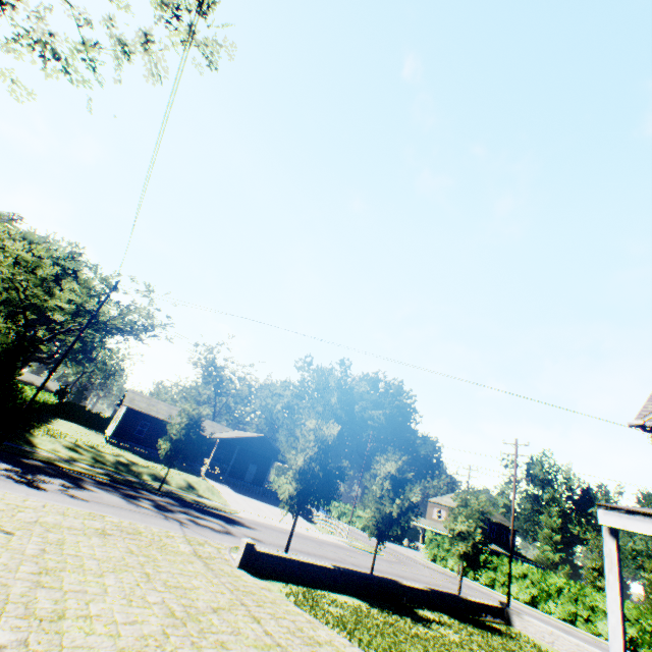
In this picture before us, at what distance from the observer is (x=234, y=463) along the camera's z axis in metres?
43.2

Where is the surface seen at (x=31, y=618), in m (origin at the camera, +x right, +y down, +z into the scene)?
(-4.15, 4.12, 4.59)

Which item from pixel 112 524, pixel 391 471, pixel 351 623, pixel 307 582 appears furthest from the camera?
pixel 391 471

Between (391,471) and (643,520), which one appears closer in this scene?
(643,520)

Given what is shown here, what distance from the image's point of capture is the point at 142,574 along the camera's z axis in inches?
320

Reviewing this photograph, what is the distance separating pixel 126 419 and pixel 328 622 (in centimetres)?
3645

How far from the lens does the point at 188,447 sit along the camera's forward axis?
2355cm

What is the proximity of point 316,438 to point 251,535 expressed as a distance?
298 inches

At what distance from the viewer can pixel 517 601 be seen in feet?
105

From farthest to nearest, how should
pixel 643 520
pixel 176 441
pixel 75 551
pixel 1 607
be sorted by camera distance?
pixel 176 441 > pixel 75 551 > pixel 643 520 > pixel 1 607

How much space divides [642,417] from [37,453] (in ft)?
98.6

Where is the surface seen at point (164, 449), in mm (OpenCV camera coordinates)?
(-11663, 8940, 23547)

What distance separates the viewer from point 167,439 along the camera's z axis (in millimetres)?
22969

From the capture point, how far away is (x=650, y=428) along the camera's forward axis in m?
10.1

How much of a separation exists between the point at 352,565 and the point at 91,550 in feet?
57.5

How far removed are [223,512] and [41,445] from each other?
14.0 m

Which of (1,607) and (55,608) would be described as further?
(55,608)

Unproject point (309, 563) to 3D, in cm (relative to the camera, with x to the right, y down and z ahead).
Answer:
(-72, 1019, 1396)

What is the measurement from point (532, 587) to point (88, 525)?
4067 cm

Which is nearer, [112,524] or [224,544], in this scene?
[112,524]

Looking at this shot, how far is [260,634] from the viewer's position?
6.51 m

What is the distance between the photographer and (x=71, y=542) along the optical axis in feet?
29.8

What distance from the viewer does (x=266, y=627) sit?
700cm
